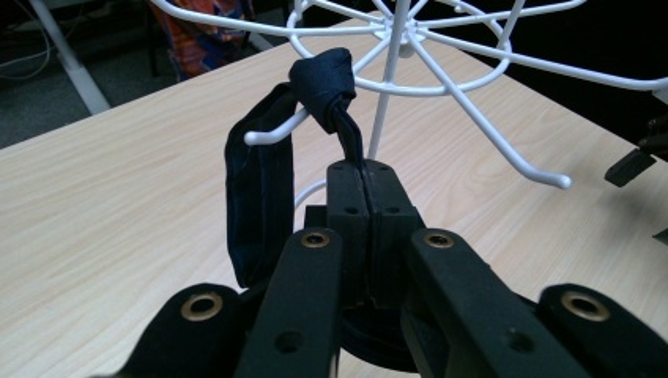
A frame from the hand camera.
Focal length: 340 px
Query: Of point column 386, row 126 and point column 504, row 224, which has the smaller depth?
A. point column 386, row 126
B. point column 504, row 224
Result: B.
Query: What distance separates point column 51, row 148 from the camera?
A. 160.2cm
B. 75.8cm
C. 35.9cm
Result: C.
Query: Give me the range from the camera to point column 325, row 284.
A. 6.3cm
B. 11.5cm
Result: A.
